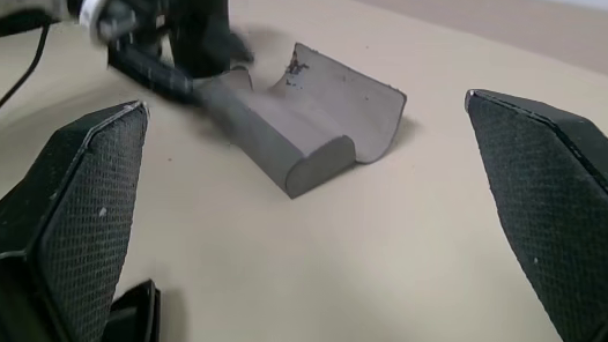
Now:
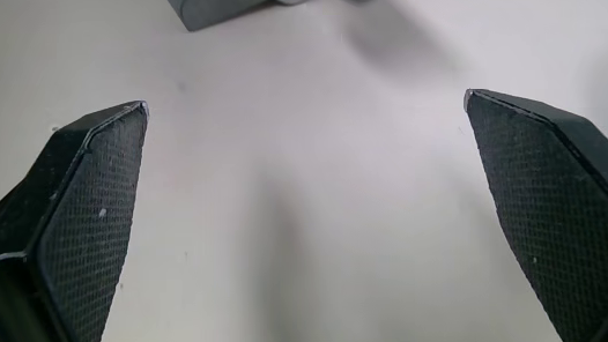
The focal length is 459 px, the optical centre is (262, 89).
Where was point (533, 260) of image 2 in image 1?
on the gripper
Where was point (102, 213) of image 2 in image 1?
on the gripper
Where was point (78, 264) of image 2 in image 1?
on the gripper
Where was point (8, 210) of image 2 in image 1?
on the gripper
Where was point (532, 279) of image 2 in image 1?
on the gripper
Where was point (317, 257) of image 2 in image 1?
out of view
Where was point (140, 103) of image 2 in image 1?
on the gripper
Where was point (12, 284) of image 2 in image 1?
on the gripper
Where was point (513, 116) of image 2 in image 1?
on the gripper
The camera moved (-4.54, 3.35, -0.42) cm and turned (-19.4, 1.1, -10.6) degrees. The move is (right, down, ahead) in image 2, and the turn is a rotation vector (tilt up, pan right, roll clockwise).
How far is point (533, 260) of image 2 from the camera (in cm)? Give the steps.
Match in image 1: it moves with the camera, so can't triangulate
Estimated depth ≈ 7.7 cm
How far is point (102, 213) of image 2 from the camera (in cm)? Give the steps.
Match in image 1: it moves with the camera, so can't triangulate
Estimated depth ≈ 7.4 cm
